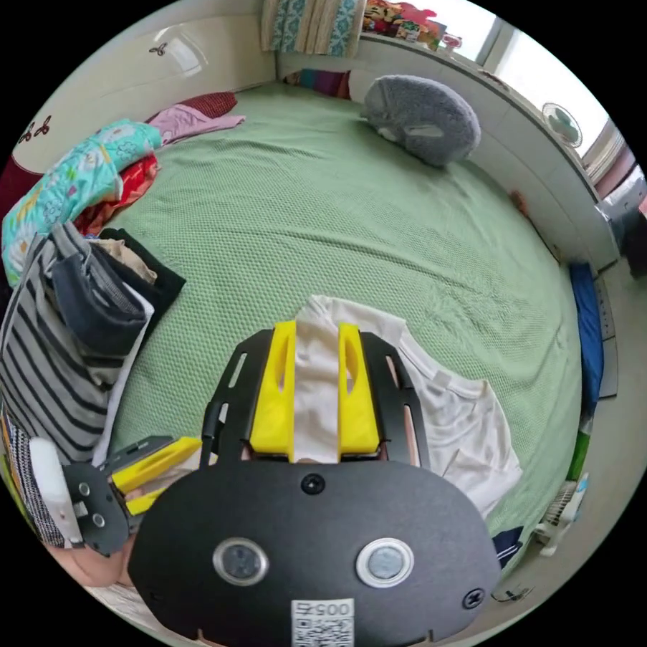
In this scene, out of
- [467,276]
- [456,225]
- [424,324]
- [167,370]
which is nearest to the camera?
[167,370]

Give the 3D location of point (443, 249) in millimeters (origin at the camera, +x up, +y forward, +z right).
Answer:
(172, 397, 277)

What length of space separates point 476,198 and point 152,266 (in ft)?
3.180

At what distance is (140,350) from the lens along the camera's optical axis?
0.238 metres

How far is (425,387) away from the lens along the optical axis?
277 mm

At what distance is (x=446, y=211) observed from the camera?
1.497 feet

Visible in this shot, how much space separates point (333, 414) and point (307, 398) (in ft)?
0.135

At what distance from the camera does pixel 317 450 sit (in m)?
0.236

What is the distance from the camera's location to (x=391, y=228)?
1.257 feet

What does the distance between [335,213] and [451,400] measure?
40.0 cm

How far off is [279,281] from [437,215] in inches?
17.99

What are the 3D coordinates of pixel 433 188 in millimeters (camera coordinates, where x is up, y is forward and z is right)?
(423, 490, 344)

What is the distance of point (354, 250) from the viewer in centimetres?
34.1

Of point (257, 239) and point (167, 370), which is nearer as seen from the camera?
point (167, 370)

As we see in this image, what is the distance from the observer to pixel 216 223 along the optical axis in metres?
0.323

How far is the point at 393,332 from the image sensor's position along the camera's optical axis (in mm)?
298

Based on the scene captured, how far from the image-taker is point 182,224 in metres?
0.316

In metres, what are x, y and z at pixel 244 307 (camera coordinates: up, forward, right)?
(0.025, 0.280, -0.116)

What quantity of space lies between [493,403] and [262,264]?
49.1 centimetres

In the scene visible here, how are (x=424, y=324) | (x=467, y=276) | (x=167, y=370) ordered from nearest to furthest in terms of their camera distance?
(x=167, y=370) < (x=424, y=324) < (x=467, y=276)

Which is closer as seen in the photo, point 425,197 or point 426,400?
point 426,400

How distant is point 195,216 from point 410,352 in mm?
476

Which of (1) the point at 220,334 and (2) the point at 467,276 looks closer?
(1) the point at 220,334
